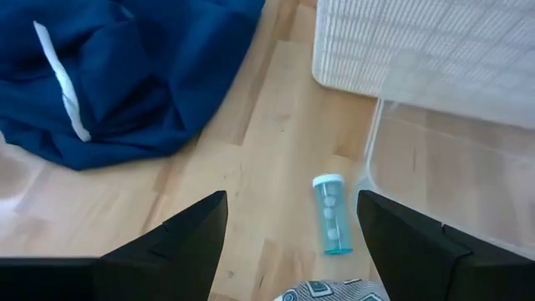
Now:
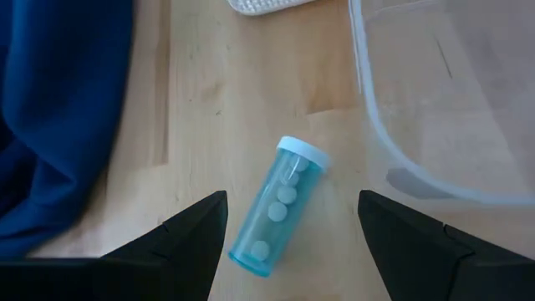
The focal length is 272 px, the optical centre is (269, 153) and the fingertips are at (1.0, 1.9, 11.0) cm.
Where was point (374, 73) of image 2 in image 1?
[375, 149]
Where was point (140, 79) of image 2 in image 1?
[239, 88]
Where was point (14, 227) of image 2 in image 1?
[143, 141]
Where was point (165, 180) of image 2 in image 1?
[236, 155]
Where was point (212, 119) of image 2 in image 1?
[277, 133]
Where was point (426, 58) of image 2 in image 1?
[405, 154]
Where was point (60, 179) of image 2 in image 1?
[180, 126]
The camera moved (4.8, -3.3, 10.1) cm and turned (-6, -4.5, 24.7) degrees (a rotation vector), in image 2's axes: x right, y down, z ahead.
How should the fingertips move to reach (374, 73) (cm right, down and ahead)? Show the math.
Match in image 1: (375, 149)
Lens distortion: small
Corrected for the turn = (375, 149) rotated by (6, 4.5, -24.7) degrees = (383, 70)
Parallax in x = 383 - 374 = 9 px, too small to triangulate
Estimated depth ~ 15.1 cm
Right of the camera = (x - centre x) * depth / focal length = (374 - 269) * 15.1 / 272 = 5.8 cm
Down from the camera = (y - centre y) * depth / focal length = (73 - 153) * 15.1 / 272 = -4.4 cm
From the fingertips = (right, down, depth) - fingertips = (5.8, -4.4, 15.1) - (1.0, 1.9, 11.0) = (4.8, -6.3, 4.1) cm
Between the fingers? no
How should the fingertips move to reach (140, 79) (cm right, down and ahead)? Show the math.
Match in image 1: (239, 88)
Lens distortion: small
Corrected for the turn = (239, 88) rotated by (6, 4.5, -24.7) degrees = (228, 73)
Parallax in x = 228 - 140 = 88 px
Pixels from centre = 228 - 269 = -41 px
Depth = (focal length * move right - pixels from centre * move ahead) / parallax = (272 * 4.8 - (-41) * 10.1) / 88 = (1305.6 - (-414.1)) / 88 = 1719.7 / 88 = 19.5 cm
Right of the camera ~ -9.4 cm
Down from the camera ~ -5.3 cm
From the fingertips = (right, down, depth) - fingertips = (-9.4, -5.3, 19.5) - (1.0, 1.9, 11.0) = (-10.4, -7.2, 8.5) cm
Between the fingers? no
